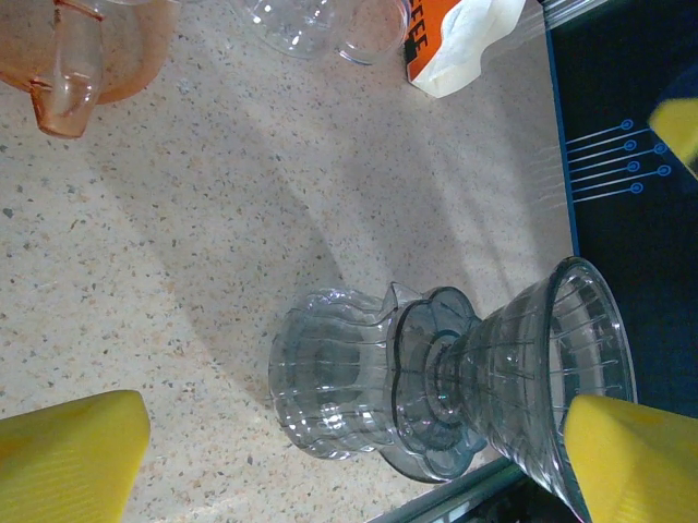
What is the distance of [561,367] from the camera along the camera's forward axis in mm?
202

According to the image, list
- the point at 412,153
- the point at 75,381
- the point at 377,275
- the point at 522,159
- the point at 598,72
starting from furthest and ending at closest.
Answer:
the point at 598,72 > the point at 522,159 > the point at 412,153 > the point at 377,275 > the point at 75,381

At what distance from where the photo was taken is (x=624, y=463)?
74 millimetres

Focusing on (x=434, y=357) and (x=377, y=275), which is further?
(x=377, y=275)

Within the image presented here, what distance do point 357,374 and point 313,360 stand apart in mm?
28

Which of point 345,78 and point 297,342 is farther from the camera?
point 345,78

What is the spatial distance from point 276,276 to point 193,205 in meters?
0.068

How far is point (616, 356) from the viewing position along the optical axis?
7.80 inches

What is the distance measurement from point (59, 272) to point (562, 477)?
22.1 centimetres

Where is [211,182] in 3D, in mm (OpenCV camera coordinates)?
(-83, -47, 254)

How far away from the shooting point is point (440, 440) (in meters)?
0.207

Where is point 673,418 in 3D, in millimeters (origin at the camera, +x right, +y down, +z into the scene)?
(58, 28, 76)

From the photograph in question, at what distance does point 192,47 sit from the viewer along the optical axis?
0.845ft

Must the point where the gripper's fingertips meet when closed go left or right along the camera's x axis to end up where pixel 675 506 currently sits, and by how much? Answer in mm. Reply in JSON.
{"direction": "right", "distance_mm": 48}

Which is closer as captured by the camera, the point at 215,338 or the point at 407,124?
the point at 215,338

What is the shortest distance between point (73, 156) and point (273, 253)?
0.397 feet

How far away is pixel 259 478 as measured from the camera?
9.75 inches

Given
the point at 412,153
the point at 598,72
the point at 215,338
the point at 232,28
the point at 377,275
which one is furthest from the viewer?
the point at 598,72

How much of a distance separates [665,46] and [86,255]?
857 millimetres

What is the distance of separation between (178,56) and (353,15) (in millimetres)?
186

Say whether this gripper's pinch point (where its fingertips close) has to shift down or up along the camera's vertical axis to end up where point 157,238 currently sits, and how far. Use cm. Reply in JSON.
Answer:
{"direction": "up", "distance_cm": 4.6}

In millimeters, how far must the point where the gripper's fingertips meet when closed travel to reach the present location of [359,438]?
147

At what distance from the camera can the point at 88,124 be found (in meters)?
0.212

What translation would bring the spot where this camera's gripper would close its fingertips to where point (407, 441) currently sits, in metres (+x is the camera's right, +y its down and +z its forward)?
(0.026, 0.050, 0.104)

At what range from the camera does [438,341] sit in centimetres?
21.8

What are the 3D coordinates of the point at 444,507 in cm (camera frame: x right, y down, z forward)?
(8.3, 21.3, 36.4)

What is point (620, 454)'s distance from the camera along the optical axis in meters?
0.075
